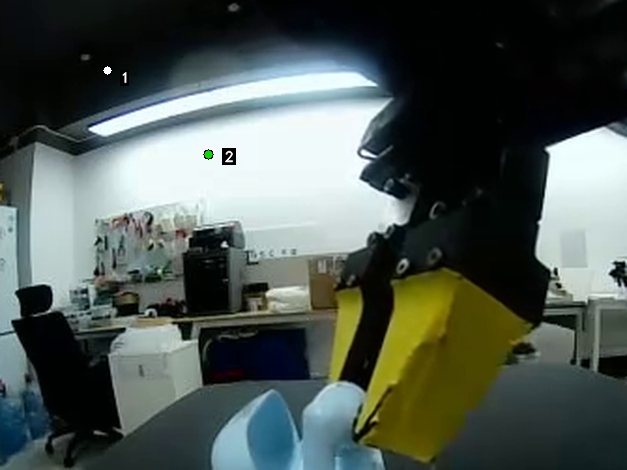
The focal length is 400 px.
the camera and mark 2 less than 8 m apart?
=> Yep.
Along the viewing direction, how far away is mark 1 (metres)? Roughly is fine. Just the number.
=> 3.1
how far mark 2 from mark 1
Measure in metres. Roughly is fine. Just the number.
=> 1.3
